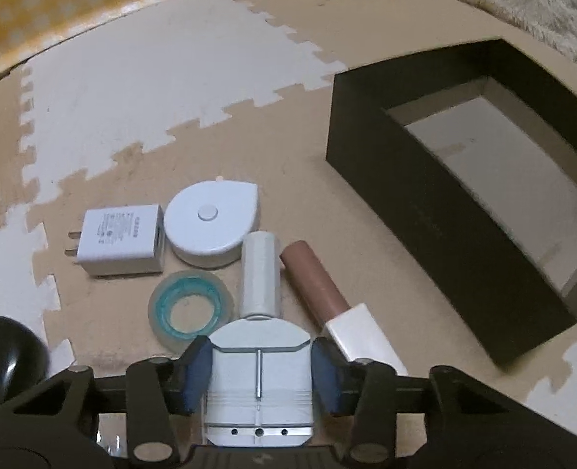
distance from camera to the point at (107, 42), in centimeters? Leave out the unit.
35.7
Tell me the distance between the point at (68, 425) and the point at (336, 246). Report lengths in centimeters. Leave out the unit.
17.2
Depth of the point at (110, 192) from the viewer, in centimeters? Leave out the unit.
23.0
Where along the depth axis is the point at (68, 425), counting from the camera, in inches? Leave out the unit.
2.3
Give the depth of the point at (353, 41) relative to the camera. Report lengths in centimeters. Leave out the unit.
34.7
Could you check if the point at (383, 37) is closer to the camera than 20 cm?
nope
